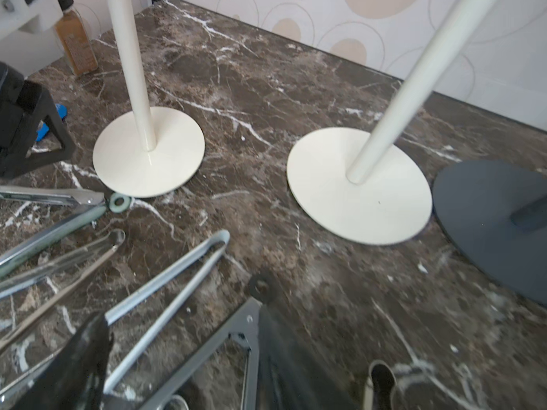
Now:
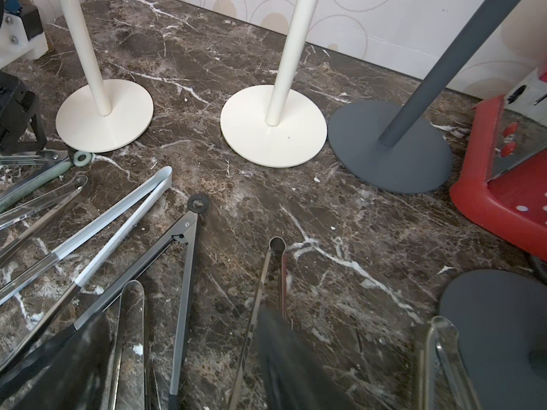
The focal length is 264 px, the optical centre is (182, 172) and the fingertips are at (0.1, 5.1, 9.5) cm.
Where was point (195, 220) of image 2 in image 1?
[258, 310]
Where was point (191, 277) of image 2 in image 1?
[256, 400]
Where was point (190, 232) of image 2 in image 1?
[252, 331]
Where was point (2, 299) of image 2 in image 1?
[17, 389]
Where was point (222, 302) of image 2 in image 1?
out of view
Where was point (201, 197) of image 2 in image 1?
[265, 275]
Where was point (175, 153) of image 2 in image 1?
[230, 208]
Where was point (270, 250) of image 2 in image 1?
[371, 383]
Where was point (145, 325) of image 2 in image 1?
out of view
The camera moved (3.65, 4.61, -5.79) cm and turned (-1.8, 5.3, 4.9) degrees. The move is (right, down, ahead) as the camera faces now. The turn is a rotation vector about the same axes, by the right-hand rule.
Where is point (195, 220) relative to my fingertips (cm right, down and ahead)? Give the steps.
Same point in image 1: (258, 310)
Lens distortion: small
Corrected for the turn = (258, 310) rotated by (1.8, -5.3, -4.9) degrees = (242, 291)
Disparity in y = 291 - 220 = 71 px
Pixels from centre = 291 - 172 = 119 px
Depth = (focal length · move down - pixels from centre · move ahead) / disparity = (264 · 4.61 - 119 · (-5.79)) / 71 = (1217.04 - (-689.01)) / 71 = 1906.05 / 71 = 26.8 cm
Right of the camera ≈ 1.3 cm
Down from the camera ≈ 4.6 cm
Offset = (right, down, depth) - fingertips = (1.3, 4.6, 26.8) - (0.1, 5.1, 9.5) = (1.2, -0.5, 17.3) cm
Between the fingers? no
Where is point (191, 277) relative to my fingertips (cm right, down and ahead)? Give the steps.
Same point in image 1: (256, 400)
Lens distortion: small
Corrected for the turn = (256, 400) rotated by (1.8, -5.3, -4.9) degrees = (247, 375)
Disparity in y = 375 - 277 = 98 px
Pixels from centre = 375 - 172 = 203 px
Depth = (focal length · move down - pixels from centre · move ahead) / disparity = (264 · 4.61 - 203 · (-5.79)) / 98 = (1217.04 - (-1175.37)) / 98 = 2392.41 / 98 = 24.4 cm
Right of the camera ≈ 0.8 cm
Down from the camera ≈ 9.1 cm
Offset = (right, down, depth) - fingertips = (0.8, 9.1, 24.4) - (0.1, 5.1, 9.5) = (0.7, 4.0, 14.9) cm
Between the fingers? no
